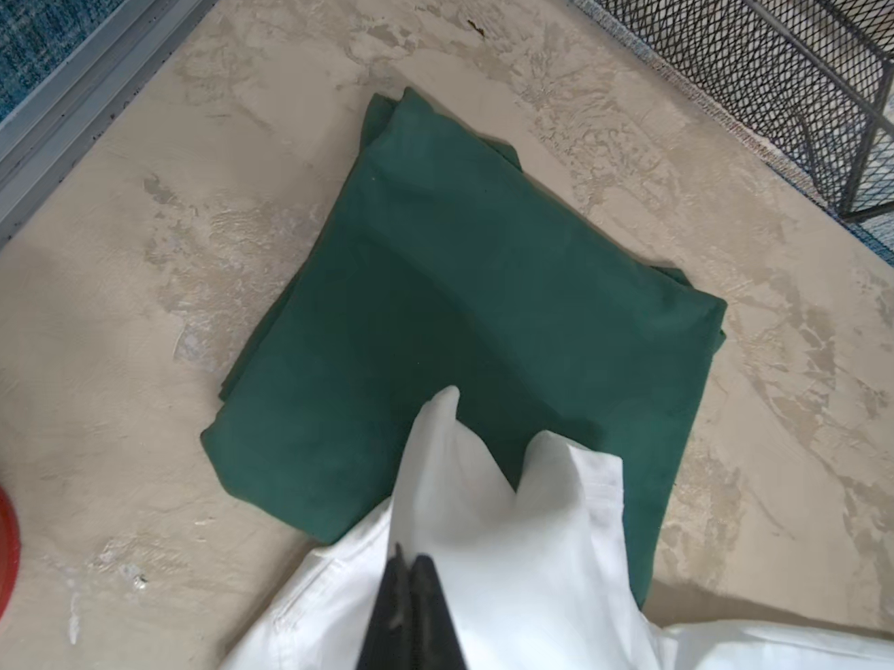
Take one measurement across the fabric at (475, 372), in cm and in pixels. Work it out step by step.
Actual span ≈ 23.6 cm
Edge pixels: (295, 278), (674, 476)
Span in the image = sqrt((674 - 295)^2 + (476 - 278)^2) = 428 px
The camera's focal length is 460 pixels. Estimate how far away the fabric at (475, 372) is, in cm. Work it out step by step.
Depth = focal length * actual span / span in the image = 460 * 23.6 / 428 = 25.4 cm
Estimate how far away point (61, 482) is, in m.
0.201
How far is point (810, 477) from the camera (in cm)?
31.7
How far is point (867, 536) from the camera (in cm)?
32.1
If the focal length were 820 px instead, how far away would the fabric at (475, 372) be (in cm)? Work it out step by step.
Depth = focal length * actual span / span in the image = 820 * 23.6 / 428 = 45.2 cm
